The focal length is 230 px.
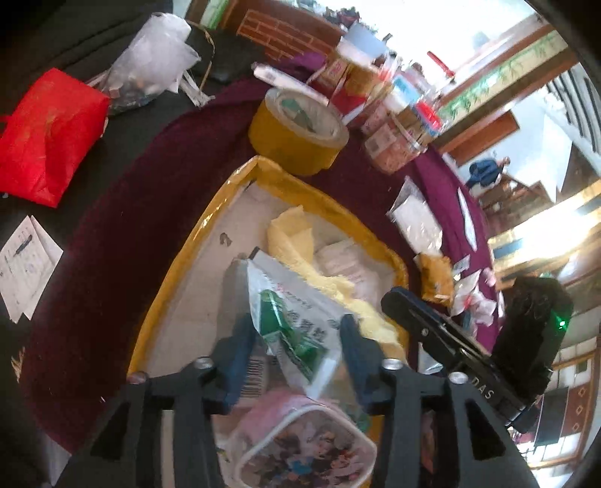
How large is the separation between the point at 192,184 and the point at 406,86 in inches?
16.70

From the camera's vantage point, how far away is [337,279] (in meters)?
0.16

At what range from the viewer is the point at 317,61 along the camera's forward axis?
0.39 meters

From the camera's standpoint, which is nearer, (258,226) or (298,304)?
(298,304)

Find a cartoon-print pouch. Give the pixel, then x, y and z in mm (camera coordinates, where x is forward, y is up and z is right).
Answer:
[301,447], at (90, -98, 2)

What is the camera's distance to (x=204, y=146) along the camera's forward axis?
0.616ft

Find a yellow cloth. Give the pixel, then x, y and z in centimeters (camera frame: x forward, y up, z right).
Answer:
(301, 252), at (17.5, 0.5, 0.3)

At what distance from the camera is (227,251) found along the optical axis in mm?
166

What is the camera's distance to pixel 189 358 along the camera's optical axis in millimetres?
127

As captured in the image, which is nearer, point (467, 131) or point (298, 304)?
point (298, 304)

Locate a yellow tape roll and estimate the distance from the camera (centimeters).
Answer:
(297, 131), 19.5 centimeters

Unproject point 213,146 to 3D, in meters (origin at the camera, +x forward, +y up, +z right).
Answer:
(0.193, 0.108, -0.080)

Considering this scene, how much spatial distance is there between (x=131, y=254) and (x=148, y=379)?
0.10m

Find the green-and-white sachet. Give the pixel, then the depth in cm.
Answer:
(297, 330), 12.5 cm

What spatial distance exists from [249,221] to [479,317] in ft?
1.30

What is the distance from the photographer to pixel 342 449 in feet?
0.33

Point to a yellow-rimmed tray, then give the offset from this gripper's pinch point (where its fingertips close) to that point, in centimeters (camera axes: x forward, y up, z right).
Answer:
(177, 278), offset (-2.8, 2.5, -5.9)

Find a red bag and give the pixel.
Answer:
(45, 135)

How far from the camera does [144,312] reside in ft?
0.41

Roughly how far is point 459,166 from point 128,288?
5235mm

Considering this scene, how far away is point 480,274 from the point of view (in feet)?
1.58

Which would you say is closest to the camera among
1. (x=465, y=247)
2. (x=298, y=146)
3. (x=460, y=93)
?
(x=298, y=146)

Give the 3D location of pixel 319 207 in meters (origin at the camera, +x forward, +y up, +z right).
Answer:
(0.188, 0.043, 0.019)
